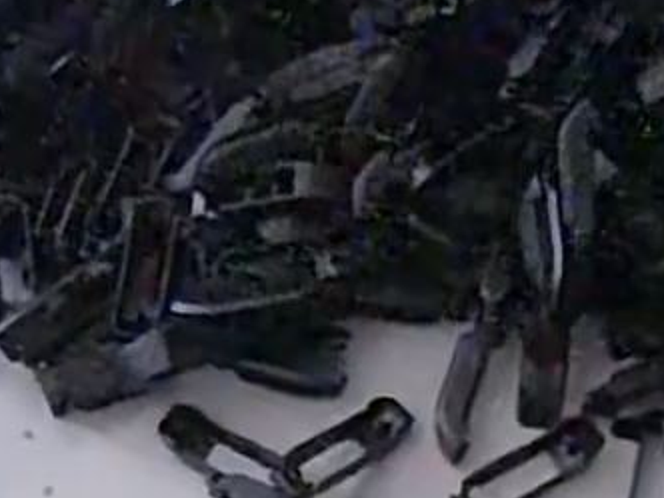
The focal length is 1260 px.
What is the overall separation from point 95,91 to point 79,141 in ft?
0.063

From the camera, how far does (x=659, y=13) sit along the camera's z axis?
1.435 feet

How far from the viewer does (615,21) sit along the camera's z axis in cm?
43.6

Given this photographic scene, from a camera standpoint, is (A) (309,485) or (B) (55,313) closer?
(A) (309,485)

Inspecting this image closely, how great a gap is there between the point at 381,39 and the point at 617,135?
8.8 centimetres

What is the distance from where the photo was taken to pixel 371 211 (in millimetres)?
448

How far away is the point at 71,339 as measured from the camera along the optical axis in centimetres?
45.6

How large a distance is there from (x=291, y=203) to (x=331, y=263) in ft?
0.084

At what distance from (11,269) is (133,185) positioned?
0.178ft

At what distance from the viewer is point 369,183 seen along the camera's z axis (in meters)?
0.447

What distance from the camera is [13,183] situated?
0.478 m

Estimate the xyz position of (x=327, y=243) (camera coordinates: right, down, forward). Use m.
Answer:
(-0.002, -0.002, 0.450)

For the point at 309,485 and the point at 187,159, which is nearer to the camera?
the point at 309,485

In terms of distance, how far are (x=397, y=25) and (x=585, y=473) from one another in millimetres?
168

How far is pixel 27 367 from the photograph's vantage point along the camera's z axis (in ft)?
1.497

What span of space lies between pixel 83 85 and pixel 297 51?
8.3 centimetres

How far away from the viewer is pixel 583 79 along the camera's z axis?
43.4 cm

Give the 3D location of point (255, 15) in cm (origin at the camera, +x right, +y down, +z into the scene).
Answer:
(-2.7, -8.3, 45.8)

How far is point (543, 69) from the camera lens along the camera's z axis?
43.4cm

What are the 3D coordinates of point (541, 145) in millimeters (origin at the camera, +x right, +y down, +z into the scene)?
(72, -36, 433)
